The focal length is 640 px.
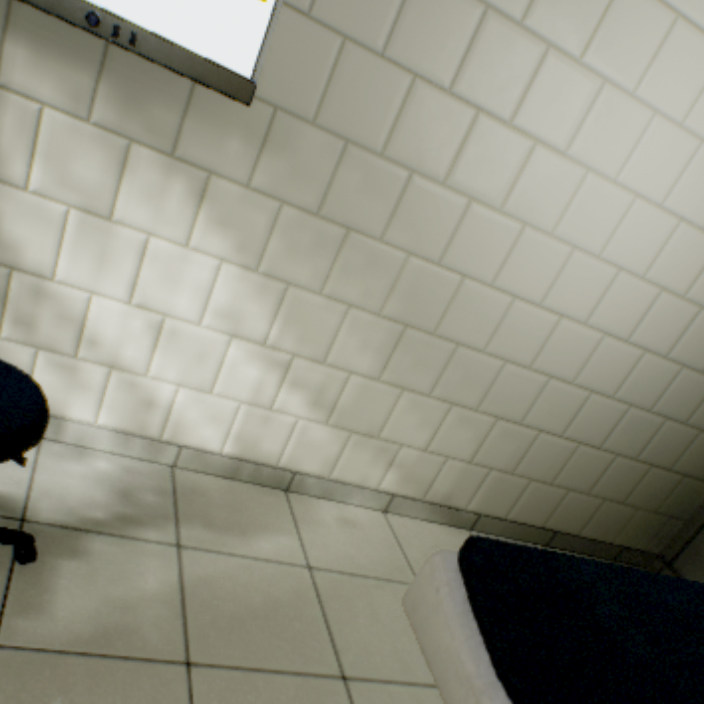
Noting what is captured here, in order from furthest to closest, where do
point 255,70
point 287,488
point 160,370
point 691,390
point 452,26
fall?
point 691,390, point 287,488, point 160,370, point 452,26, point 255,70

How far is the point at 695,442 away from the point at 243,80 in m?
2.72

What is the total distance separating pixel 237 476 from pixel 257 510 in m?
0.19

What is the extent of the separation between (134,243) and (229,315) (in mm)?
400

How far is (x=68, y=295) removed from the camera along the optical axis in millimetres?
2139

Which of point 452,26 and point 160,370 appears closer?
point 452,26

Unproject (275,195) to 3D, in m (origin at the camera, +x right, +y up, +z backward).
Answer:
(-0.26, 0.49, -2.21)

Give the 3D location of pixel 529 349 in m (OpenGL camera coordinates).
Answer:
(0.74, -0.01, -2.76)

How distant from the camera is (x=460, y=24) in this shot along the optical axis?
217 cm

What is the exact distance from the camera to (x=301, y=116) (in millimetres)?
2139

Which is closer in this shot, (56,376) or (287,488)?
(56,376)

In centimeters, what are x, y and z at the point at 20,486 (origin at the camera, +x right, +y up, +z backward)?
(-110, -45, -201)

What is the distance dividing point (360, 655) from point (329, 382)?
105cm

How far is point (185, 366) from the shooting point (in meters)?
2.36

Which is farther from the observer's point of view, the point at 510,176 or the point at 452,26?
the point at 510,176

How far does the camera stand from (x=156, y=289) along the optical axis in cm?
221

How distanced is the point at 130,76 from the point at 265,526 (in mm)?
1552

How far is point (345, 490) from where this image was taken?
2.78 m

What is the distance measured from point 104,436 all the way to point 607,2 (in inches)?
87.7

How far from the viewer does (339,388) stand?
8.46ft

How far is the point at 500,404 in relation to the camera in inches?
112

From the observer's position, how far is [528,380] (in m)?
2.83

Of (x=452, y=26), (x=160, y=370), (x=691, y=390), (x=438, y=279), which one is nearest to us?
(x=452, y=26)
